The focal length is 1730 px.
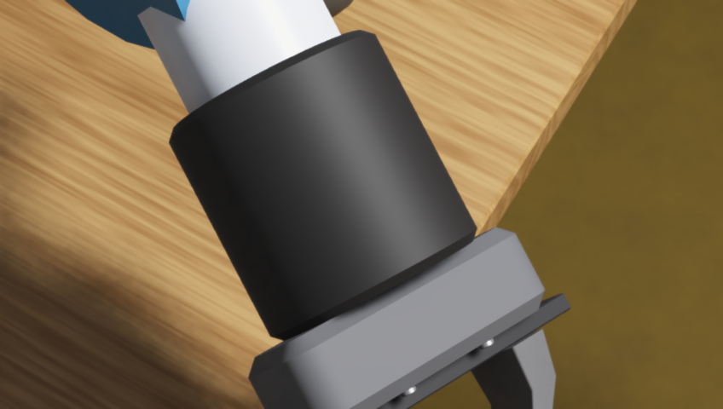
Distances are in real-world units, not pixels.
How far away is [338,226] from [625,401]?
0.959 m

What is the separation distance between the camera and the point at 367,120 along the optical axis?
1.694 feet

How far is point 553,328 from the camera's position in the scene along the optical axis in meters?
1.458

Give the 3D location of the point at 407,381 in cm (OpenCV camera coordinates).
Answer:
(1.4, 5.3, 52.1)

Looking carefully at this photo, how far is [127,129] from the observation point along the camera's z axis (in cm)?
71.4

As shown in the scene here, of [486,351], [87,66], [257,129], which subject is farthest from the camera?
[87,66]

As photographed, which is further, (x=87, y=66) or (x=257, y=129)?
(x=87, y=66)

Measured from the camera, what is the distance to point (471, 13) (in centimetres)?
74.1

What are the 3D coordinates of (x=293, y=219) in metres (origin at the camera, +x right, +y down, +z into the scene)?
(-0.020, 0.004, 0.512)

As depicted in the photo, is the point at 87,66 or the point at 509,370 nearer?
the point at 509,370

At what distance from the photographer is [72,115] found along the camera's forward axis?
71.7cm

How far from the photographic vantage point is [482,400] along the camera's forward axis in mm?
1428

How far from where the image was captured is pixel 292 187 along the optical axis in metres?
0.511

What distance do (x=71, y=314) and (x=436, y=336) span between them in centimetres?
20.1

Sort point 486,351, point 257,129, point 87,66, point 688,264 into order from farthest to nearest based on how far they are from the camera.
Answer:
point 688,264, point 87,66, point 486,351, point 257,129

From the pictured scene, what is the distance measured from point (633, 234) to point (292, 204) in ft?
3.345

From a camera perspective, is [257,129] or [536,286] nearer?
[257,129]

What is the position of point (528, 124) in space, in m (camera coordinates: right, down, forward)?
(0.069, -0.033, 0.716)

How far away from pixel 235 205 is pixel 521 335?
0.348 feet

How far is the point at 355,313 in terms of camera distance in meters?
0.519

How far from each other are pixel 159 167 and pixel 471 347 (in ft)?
0.698

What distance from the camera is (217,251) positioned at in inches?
27.12

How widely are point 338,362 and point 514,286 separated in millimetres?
71
